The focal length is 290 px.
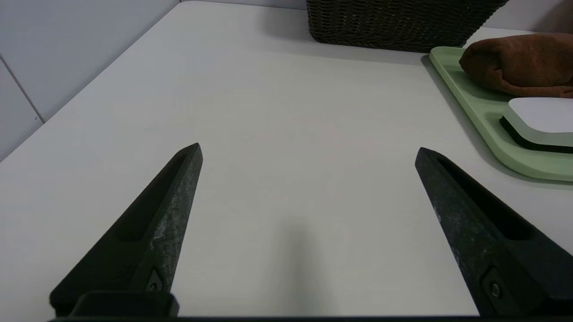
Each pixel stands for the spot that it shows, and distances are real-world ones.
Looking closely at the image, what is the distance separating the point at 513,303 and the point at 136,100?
1.099ft

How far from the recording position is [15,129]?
0.243 m

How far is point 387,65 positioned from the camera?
404 mm

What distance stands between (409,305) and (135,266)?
0.162 m

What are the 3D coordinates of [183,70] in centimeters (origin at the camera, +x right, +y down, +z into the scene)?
(-12.8, -11.5, 35.8)

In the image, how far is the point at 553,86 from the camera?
0.341 metres

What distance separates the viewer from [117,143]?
25.7 centimetres

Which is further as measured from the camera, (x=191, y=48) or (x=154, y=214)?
(x=191, y=48)

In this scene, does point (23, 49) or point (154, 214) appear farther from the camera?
point (23, 49)

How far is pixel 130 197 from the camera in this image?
0.707ft

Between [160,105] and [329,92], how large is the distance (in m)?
0.188

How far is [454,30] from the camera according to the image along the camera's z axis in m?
0.407

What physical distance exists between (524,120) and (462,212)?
0.262 metres

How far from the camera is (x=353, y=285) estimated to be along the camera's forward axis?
177 millimetres

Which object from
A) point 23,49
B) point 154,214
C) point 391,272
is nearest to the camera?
point 154,214

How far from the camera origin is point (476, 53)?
1.188 feet

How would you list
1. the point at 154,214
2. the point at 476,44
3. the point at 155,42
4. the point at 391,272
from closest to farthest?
1. the point at 154,214
2. the point at 391,272
3. the point at 476,44
4. the point at 155,42

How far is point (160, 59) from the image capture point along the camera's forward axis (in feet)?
1.241

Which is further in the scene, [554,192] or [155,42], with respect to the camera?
[155,42]

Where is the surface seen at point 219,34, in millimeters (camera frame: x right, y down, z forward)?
(-104, -202, 450)

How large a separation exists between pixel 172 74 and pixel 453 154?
32.4 centimetres

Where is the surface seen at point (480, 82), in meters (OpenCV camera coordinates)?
(0.241, -0.100, 0.354)

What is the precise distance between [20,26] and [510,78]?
488 mm
